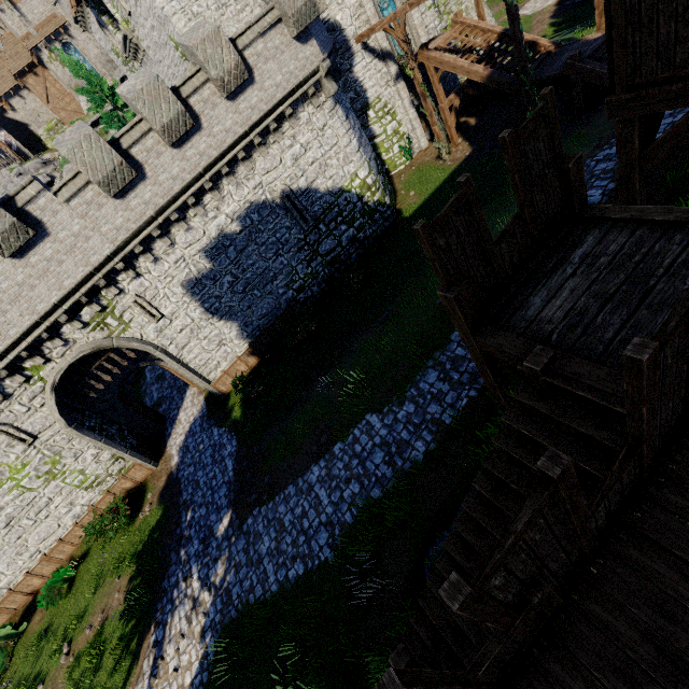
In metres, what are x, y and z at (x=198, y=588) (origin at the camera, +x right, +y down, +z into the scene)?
(-5.08, 8.49, 12.00)

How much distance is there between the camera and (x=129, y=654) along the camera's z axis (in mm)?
11867

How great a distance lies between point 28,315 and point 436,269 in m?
15.6

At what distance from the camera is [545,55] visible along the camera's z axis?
17.2 m

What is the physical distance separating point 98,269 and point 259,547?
40.1ft

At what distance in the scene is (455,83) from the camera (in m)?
24.6

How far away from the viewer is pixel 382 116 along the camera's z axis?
22.6 m

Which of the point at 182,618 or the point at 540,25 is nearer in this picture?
the point at 182,618

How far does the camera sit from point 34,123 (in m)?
43.3

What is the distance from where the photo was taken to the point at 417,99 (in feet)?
76.9

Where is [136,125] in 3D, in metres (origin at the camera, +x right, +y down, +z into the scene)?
(-7.81, -8.21, 12.91)

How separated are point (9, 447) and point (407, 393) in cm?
1688

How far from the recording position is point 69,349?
14.5 meters

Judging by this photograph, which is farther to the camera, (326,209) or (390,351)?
(326,209)

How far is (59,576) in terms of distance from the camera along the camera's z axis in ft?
52.0

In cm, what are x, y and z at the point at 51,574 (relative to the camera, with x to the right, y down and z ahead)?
(-1374, 1077, 1614)

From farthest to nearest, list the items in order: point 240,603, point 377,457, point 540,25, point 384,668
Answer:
1. point 540,25
2. point 240,603
3. point 377,457
4. point 384,668

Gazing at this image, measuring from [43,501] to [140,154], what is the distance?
16.1 metres

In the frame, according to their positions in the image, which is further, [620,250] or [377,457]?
[377,457]

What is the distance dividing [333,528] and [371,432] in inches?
115

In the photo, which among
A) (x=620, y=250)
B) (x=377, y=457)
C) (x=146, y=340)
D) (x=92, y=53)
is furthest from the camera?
(x=92, y=53)

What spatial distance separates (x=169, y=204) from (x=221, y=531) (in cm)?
1321

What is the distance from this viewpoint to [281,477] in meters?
12.6
